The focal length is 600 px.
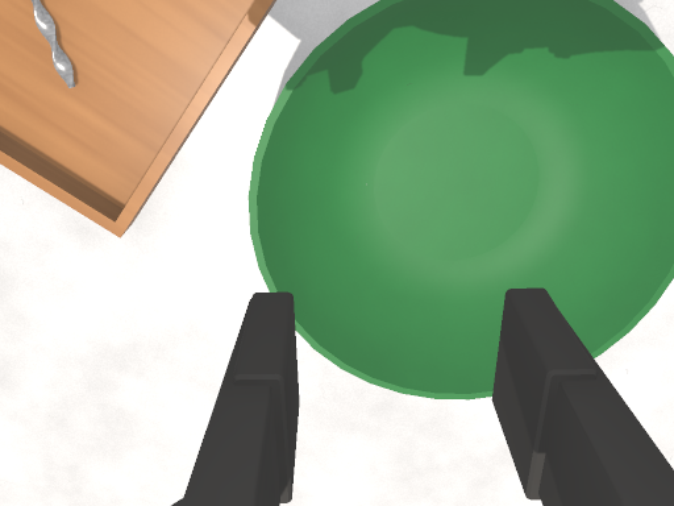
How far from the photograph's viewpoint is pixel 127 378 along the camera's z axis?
29.9 centimetres

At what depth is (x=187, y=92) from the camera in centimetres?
23.7

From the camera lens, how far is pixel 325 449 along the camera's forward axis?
318mm

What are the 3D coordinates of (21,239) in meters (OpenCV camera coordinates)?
(-0.141, -0.006, 0.267)

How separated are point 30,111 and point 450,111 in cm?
16.8

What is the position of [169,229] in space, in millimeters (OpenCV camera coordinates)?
(-74, -10, 265)

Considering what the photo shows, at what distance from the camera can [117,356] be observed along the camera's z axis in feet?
0.963

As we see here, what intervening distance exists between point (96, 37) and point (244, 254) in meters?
0.105

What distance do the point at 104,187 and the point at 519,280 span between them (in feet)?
0.602

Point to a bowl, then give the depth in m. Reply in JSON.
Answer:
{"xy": [467, 183], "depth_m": 0.251}

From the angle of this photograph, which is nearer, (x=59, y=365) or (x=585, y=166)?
(x=585, y=166)

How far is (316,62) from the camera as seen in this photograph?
0.642 feet

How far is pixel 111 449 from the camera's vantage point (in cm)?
31.9

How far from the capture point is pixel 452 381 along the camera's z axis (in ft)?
0.834

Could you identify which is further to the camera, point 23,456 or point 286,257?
point 23,456

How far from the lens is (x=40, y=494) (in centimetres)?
33.3

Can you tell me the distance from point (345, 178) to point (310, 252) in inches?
1.34

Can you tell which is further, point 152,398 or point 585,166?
point 152,398
